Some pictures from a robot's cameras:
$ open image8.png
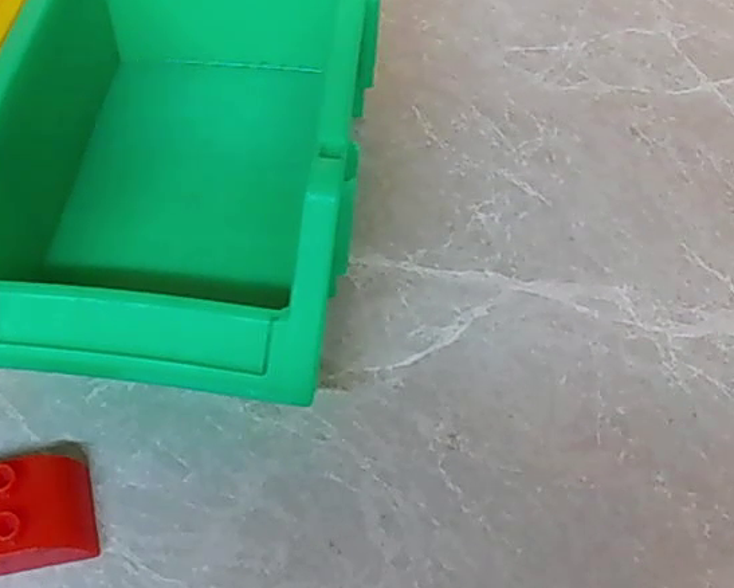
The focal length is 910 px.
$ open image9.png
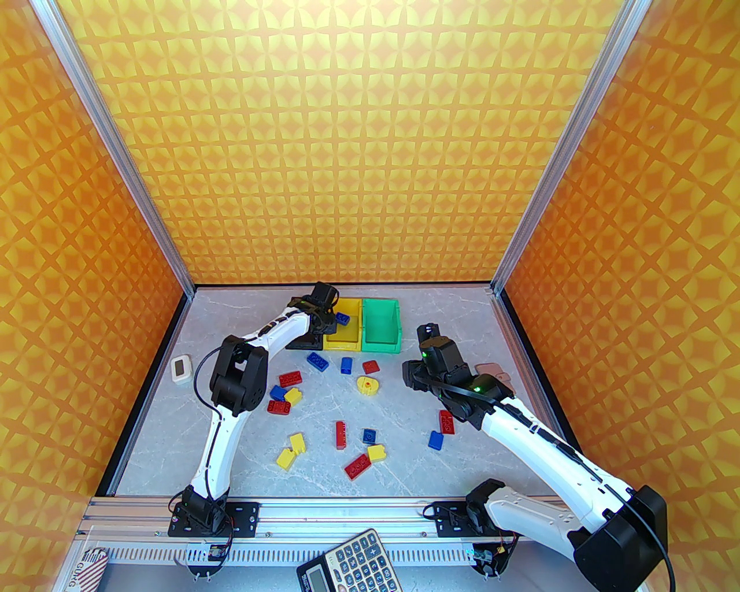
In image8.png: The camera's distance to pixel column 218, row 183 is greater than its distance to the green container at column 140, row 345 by 8.0 cm.
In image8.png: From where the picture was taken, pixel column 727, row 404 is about 31.0 cm away.
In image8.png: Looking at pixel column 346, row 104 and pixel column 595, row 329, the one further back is pixel column 595, row 329.
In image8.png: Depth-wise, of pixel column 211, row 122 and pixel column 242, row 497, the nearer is pixel column 242, row 497.
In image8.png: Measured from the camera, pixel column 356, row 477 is 28.7 cm away.
